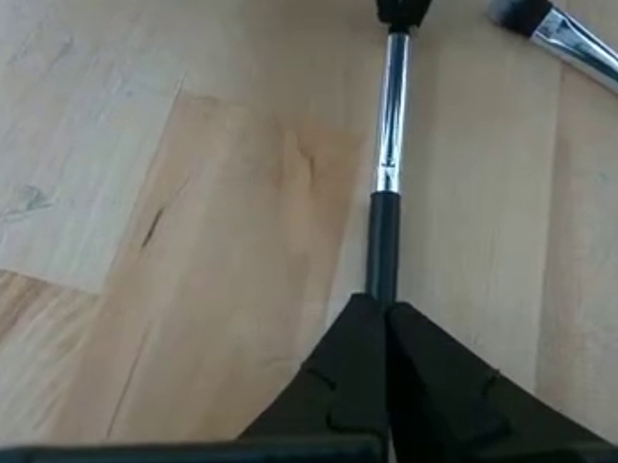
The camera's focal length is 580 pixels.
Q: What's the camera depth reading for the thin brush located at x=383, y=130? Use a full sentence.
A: The camera sees the thin brush located at x=383, y=130 at a depth of 124 mm.
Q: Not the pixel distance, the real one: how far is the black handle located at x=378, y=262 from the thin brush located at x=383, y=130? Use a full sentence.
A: As the crow flies, the black handle located at x=378, y=262 to the thin brush located at x=383, y=130 is 31 mm.
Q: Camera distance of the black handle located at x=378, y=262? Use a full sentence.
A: Looking through the camera, the black handle located at x=378, y=262 is about 111 mm away.
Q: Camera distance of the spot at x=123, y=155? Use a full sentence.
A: Along the camera's viewing axis, the spot at x=123, y=155 is 116 mm out.
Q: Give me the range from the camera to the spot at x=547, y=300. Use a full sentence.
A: The spot at x=547, y=300 lies at roughly 116 mm from the camera.
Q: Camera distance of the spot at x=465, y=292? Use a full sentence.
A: Looking through the camera, the spot at x=465, y=292 is about 114 mm away.
